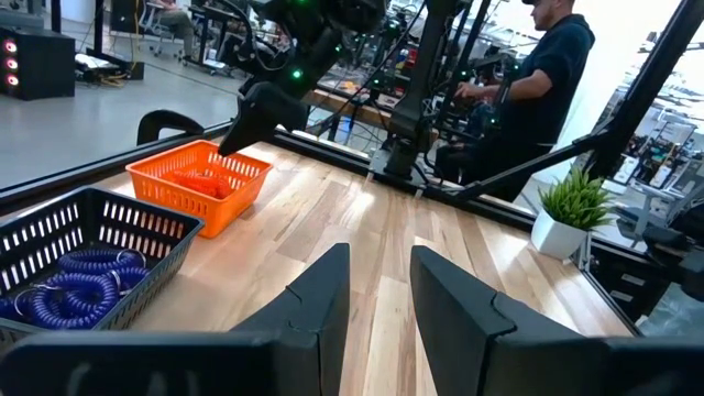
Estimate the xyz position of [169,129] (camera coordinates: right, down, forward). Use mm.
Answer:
(-332, -130, 635)

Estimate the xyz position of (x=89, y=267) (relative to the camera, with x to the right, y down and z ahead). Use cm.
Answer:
(-20.2, 5.0, 26.9)

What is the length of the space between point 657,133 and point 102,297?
3703mm

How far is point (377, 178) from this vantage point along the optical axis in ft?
2.466

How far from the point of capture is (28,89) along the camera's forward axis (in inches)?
98.70

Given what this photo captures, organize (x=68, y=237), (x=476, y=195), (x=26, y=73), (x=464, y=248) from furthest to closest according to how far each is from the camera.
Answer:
(x=26, y=73)
(x=476, y=195)
(x=464, y=248)
(x=68, y=237)

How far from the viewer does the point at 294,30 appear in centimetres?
39.7

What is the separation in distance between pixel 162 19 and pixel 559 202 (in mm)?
4267

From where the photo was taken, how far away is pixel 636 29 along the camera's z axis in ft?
9.544

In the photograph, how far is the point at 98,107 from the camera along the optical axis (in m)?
2.780

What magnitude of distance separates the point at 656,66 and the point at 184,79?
15.319ft

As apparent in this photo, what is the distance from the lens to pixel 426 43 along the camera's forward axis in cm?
64.1

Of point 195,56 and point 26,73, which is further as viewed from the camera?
point 195,56

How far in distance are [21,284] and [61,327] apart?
0.272ft

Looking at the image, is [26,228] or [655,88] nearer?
[26,228]

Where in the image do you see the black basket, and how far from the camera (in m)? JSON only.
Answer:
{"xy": [66, 238], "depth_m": 0.306}

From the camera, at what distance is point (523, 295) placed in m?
0.488

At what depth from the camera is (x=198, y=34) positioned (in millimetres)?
3754
